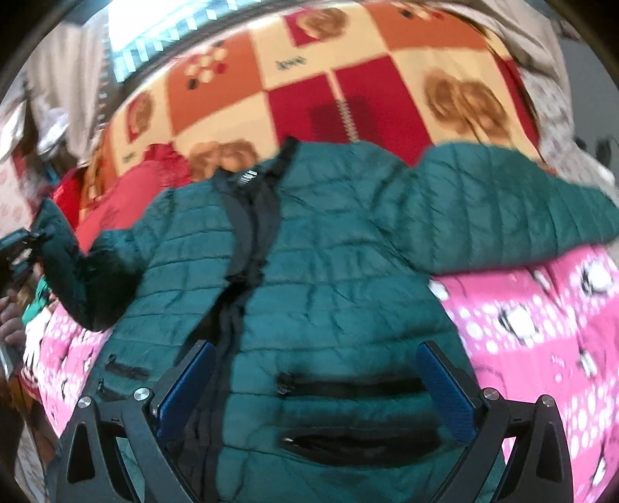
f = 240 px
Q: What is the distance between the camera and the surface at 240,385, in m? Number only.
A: 0.179
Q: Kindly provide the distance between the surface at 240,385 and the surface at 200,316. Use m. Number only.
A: 0.117
